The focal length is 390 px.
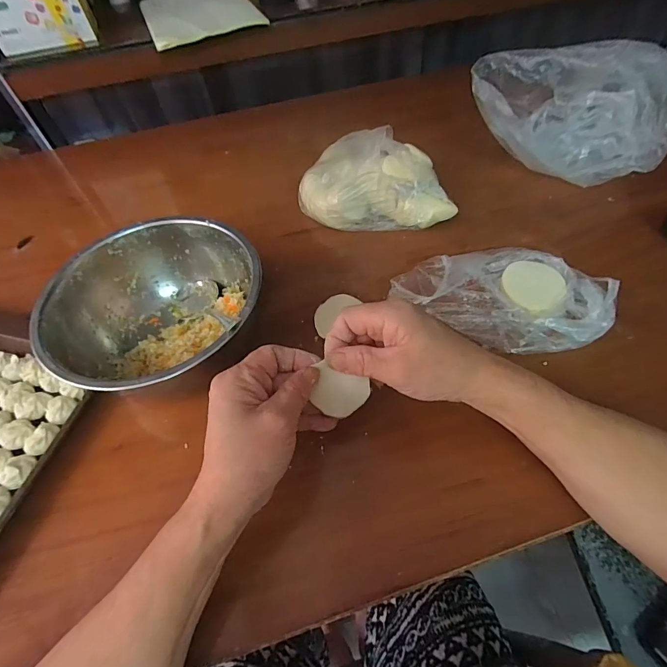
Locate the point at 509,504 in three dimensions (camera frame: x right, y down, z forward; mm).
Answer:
(135, 131, 300)

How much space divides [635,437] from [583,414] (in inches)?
1.26

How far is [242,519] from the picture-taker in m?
0.247

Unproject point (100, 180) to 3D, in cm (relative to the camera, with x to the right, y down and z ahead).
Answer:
(-48.0, -31.8, 82.3)

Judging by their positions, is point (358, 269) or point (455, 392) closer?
point (455, 392)

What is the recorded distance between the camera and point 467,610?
48.0 cm

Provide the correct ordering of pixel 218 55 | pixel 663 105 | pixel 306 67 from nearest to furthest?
pixel 663 105 < pixel 218 55 < pixel 306 67

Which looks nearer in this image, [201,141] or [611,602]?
[611,602]

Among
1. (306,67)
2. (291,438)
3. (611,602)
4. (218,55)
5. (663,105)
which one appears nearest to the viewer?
(291,438)

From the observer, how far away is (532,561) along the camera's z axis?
0.975 m

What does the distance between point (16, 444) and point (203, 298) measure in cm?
20.3

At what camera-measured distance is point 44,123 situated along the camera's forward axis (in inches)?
28.20

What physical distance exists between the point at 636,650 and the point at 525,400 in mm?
545

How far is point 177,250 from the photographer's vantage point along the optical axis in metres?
0.422

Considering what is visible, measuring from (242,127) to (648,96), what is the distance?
70.2 cm

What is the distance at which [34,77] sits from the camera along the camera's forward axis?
0.665 m

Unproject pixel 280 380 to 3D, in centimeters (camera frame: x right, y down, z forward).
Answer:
(-3.9, 3.4, 29.4)

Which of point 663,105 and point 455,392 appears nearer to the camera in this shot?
point 455,392

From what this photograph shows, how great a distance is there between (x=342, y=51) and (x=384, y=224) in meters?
0.492

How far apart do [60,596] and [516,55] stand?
674 mm

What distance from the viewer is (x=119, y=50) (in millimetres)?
664

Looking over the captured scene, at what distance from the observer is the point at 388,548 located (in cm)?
28.7

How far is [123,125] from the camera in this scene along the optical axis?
76.4 cm
